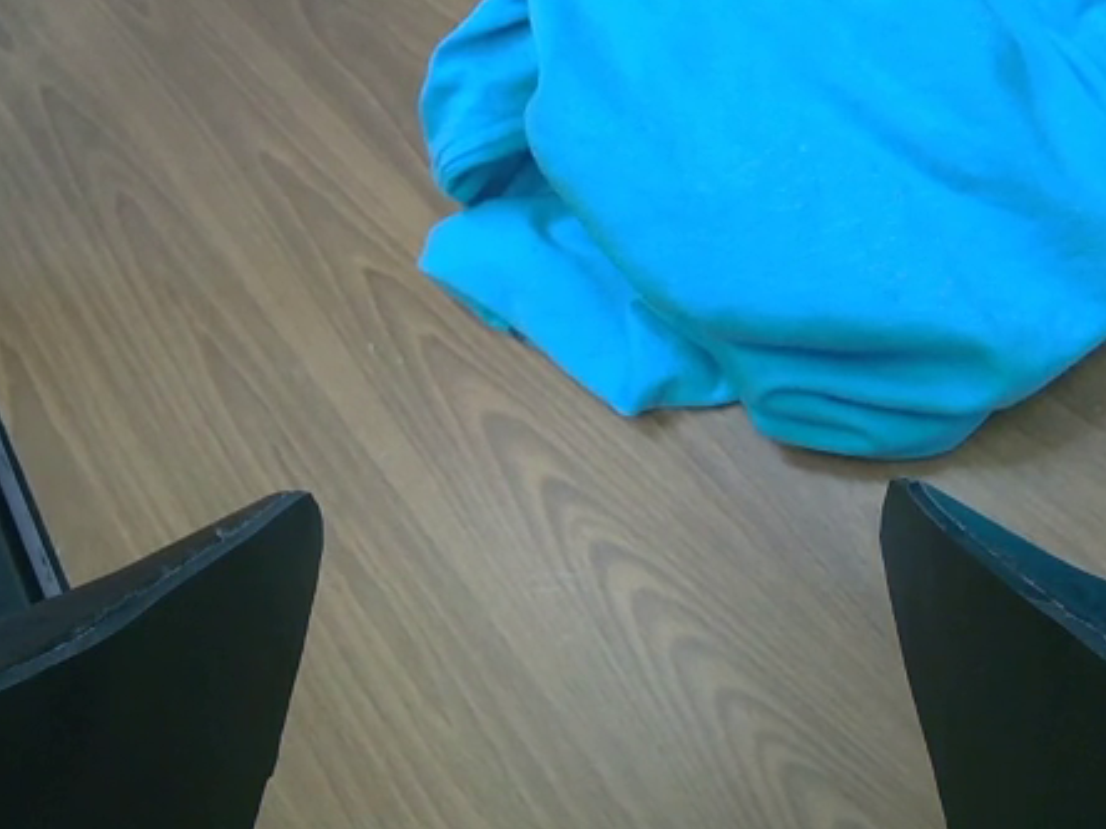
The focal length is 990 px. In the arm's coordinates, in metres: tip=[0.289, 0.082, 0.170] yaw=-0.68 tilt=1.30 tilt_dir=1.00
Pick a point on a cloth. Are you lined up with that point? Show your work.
Cloth: at (830, 138)
Spot straight below the gripper: (822, 645)
Offset right in the image ≈ 0.028 m
Offset up in the image ≈ 0.113 m
Image right, in the arm's axes = (cos(yaw), sin(yaw)) = (cos(-0.68), sin(-0.68)) = (0.778, -0.629)
Image up, in the arm's axes = (-sin(yaw), cos(yaw)) = (0.629, 0.778)
Move = offset right × image right + offset up × image up = 0.028 × (0.778, -0.629) + 0.113 × (0.629, 0.778) = (0.093, 0.070) m
Goal = tip + move = (0.289, 0.082) + (0.093, 0.070) = (0.382, 0.152) m
Length of the move = √(0.093² + 0.070²) = 0.116 m
Lined up (within 0.02 m)? 0.116 ≥ 0.02, so no
